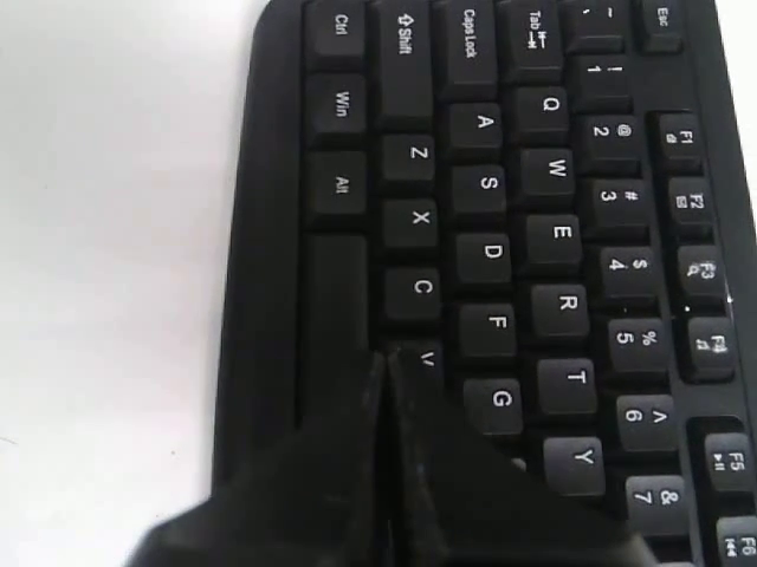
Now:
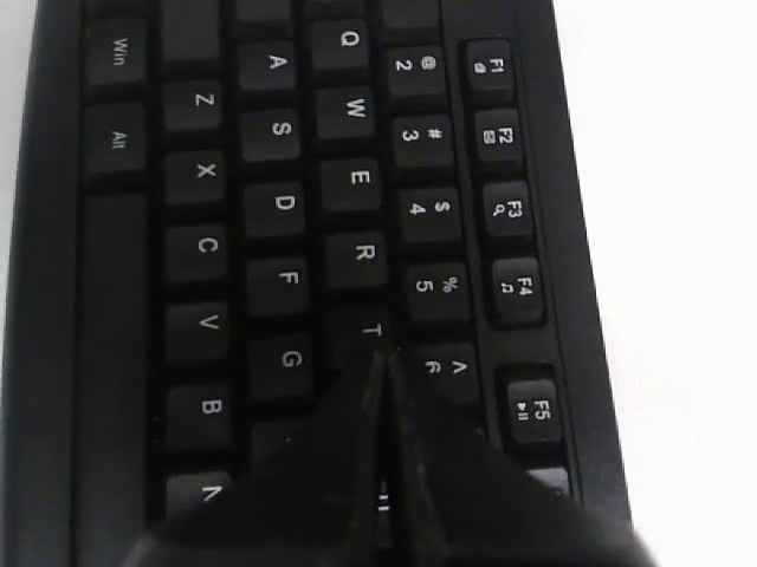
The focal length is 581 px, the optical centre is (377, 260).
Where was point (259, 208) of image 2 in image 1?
[469, 255]
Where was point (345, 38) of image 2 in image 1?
[547, 103]
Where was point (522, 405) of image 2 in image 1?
[718, 456]
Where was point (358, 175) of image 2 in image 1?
[561, 229]
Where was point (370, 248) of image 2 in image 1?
[573, 299]
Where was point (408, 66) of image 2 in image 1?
[605, 132]
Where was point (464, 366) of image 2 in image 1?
[664, 416]
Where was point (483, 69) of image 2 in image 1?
[674, 139]
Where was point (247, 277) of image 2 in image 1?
[461, 319]
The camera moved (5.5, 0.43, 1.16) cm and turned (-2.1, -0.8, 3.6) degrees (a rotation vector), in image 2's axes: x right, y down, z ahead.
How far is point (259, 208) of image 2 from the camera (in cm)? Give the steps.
Match in image 1: (469, 255)
Lens distortion: small
Corrected for the turn = (469, 255) rotated by (2.1, 0.8, -3.6) degrees = (476, 228)
Disparity in x = 476 - 259 = 217 px
Pixels from centre = 476 - 377 = 99 px
Depth = (focal length · move right - pixels from centre · move ahead) / disparity = (581 · 5.5 - 99 · 1.16) / 217 = (3195.5 - 114.84) / 217 = 3080.66 / 217 = 14.2 cm
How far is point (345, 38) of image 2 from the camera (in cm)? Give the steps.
Match in image 1: (547, 103)
Lens distortion: small
Corrected for the turn = (547, 103) rotated by (2.1, 0.8, -3.6) degrees = (547, 68)
Disparity in x = 547 - 345 = 202 px
Pixels from centre = 547 - 377 = 170 px
Depth = (focal length · move right - pixels from centre · move ahead) / disparity = (581 · 5.5 - 170 · 1.16) / 202 = (3195.5 - 197.2) / 202 = 2998.3 / 202 = 14.8 cm
